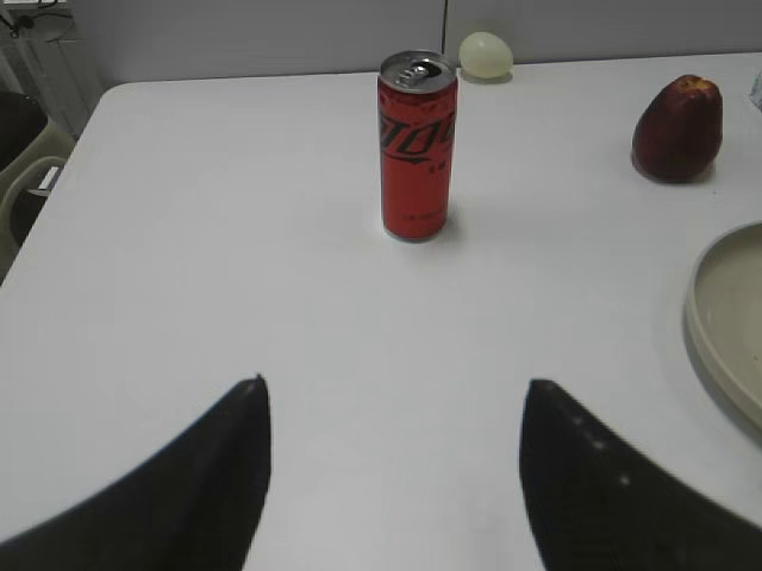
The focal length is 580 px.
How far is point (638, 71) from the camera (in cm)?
65.4
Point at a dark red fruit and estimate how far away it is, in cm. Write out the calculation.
Pixel: (679, 127)
Opposite edges: (676, 79), (676, 183)
Span in the image = 183 − 79 = 104 px
True span ≈ 8.9 cm
Depth = focal length × true span ÷ span in the image = 580 × 8.9 ÷ 104 = 49.6 cm
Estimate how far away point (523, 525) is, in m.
0.317
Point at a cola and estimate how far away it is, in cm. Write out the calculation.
Pixel: (419, 145)
Opposite edges: (418, 50), (418, 242)
Span in the image = 242 − 50 = 192 px
True span ≈ 14.5 cm
Depth = focal length × true span ÷ span in the image = 580 × 14.5 ÷ 192 = 43.8 cm
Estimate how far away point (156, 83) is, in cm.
64.3
